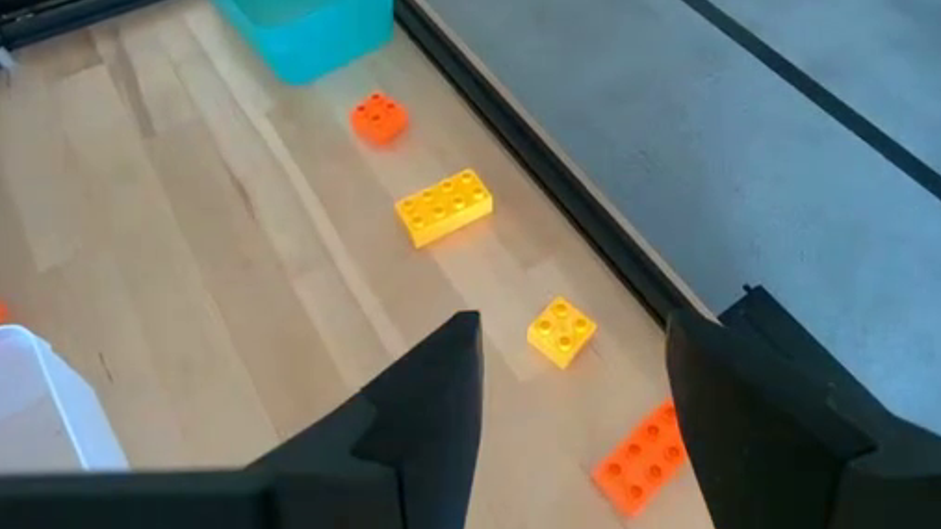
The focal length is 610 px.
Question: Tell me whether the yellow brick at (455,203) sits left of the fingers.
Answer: Yes.

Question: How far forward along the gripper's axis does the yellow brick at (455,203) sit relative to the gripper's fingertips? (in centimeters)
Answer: 33.0 cm.

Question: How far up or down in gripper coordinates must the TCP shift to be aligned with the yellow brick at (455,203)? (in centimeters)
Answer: 7.4 cm down.

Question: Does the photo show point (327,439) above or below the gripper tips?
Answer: Below.

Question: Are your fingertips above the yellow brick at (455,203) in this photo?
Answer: No.

